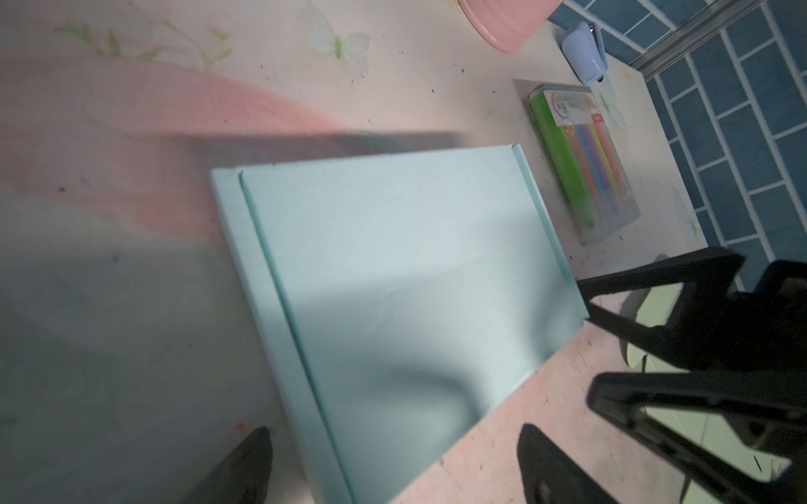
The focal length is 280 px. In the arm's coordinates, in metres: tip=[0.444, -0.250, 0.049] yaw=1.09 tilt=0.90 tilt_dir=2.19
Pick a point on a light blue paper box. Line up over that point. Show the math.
Light blue paper box: pixel (410, 286)
Going straight down, the gripper lands at: (390, 439)
Offset right in the picture ≈ 0.005 m
Offset up in the picture ≈ 0.047 m
Picture right, in the arm's axes = (cos(yaw), sin(yaw)) = (cos(1.09), sin(1.09)) = (0.462, 0.887)
Picture up, in the arm's axes = (-sin(yaw), cos(yaw)) = (-0.887, 0.462)
Move = offset right × picture right + offset up × picture up = 0.005 × (0.462, 0.887) + 0.047 × (-0.887, 0.462) = (-0.039, 0.026) m
New position = tip + move = (0.444, -0.250) + (-0.039, 0.026) = (0.405, -0.224) m
Length of the move = √((-0.039)² + 0.026²) = 0.047 m
Lined up already (within 0.02 m)? 0.047 ≥ 0.02, so no
